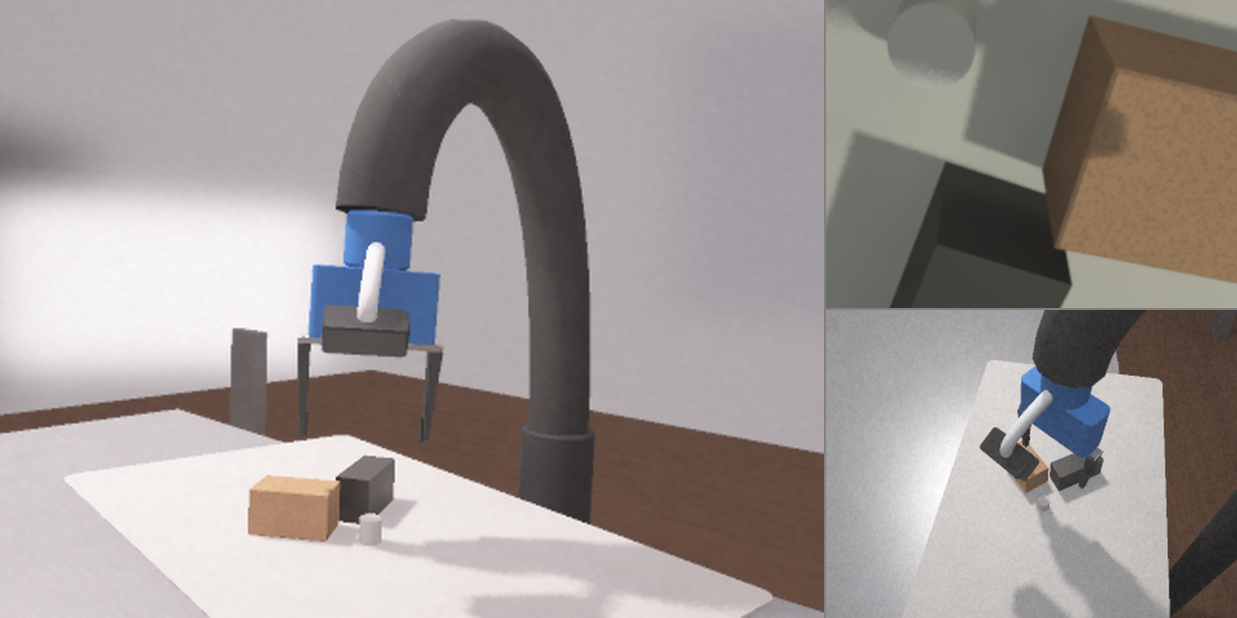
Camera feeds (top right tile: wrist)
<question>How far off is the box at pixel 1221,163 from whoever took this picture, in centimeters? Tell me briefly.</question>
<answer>Looking through the camera, the box at pixel 1221,163 is about 14.2 cm away.</answer>
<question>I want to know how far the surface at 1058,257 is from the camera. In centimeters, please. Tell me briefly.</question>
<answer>Seen from the camera, the surface at 1058,257 lies at a depth of 15.9 cm.</answer>
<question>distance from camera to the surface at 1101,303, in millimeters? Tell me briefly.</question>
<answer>The surface at 1101,303 has a depth from the camera of 202 mm.</answer>
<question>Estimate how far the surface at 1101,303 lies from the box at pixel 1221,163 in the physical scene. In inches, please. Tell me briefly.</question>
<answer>The distance from the box at pixel 1221,163 to the surface at 1101,303 is 3.0 in.</answer>
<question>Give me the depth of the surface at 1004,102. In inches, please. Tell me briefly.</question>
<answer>From where the picture was taken, the surface at 1004,102 is about 6.9 in away.</answer>
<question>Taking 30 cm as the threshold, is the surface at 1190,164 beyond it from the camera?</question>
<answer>No.</answer>
